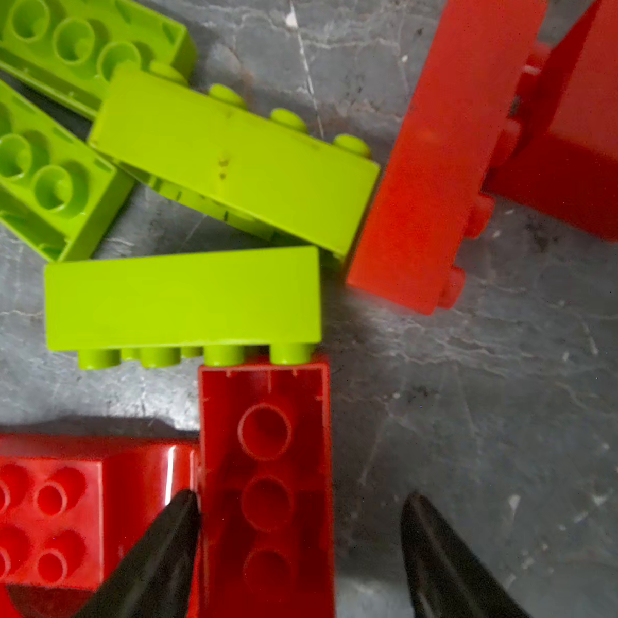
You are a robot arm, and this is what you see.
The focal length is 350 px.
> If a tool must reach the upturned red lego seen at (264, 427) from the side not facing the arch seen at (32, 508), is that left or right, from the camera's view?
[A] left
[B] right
[B]
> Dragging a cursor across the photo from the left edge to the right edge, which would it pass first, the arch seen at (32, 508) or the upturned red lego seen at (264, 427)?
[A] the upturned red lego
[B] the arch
[B]
